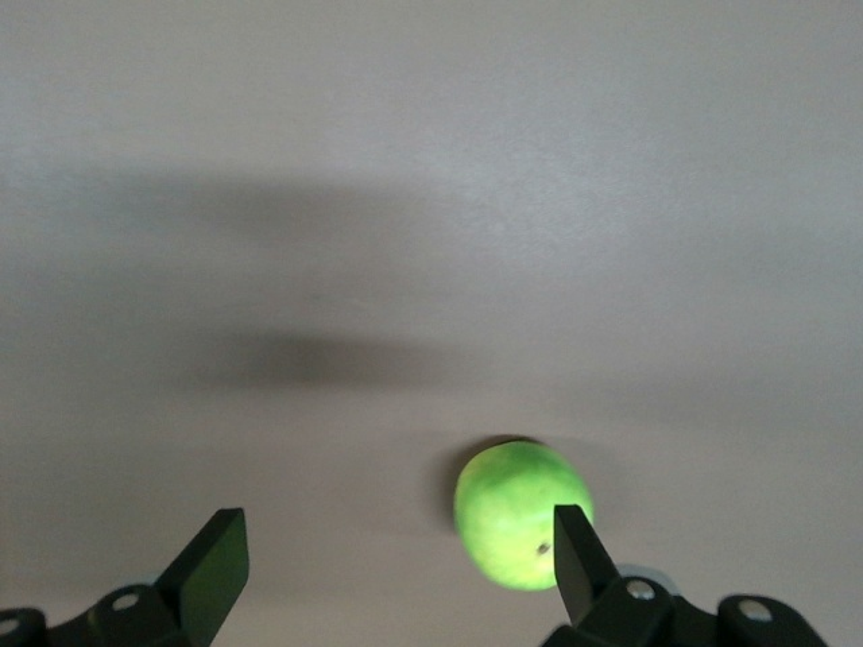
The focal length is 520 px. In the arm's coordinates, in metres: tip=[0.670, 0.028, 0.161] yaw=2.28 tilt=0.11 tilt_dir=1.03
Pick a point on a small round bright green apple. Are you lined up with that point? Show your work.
Small round bright green apple: pixel (510, 485)
Spot straight below the gripper: (405, 366)
Offset right in the image ≈ 0.058 m
Offset up in the image ≈ -0.057 m
Image right, in the arm's axes = (cos(yaw), sin(yaw)) = (cos(2.28), sin(2.28)) = (-0.651, 0.759)
Image up, in the arm's axes = (-sin(yaw), cos(yaw)) = (-0.759, -0.651)
Move = offset right · image right + offset up · image up = 0.058 · (-0.651, 0.759) + (-0.057) · (-0.759, -0.651) = (0.006, 0.081) m
New position = tip + move = (0.670, 0.028) + (0.006, 0.081) = (0.676, 0.109) m
Distance to move = √(0.006² + 0.081²) = 0.081 m
Lined up (within 0.02 m)? 0.081 ≥ 0.02, so no
